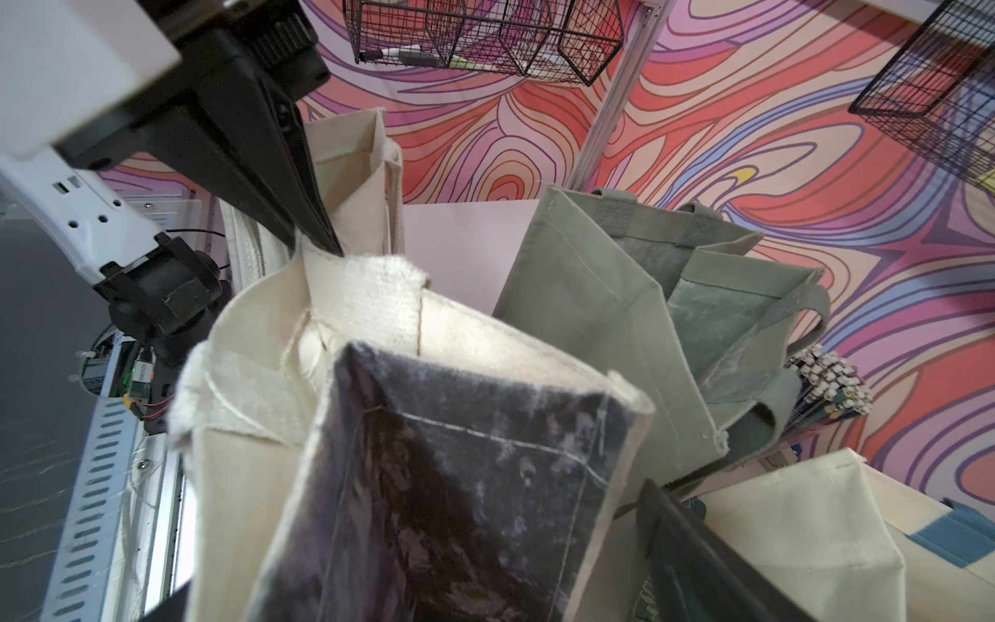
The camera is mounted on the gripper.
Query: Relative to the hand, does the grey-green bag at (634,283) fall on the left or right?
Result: I'd say right.
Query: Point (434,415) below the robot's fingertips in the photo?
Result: No.
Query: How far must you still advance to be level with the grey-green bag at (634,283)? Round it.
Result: Something like 6 in.
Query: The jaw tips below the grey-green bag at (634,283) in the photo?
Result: Yes.
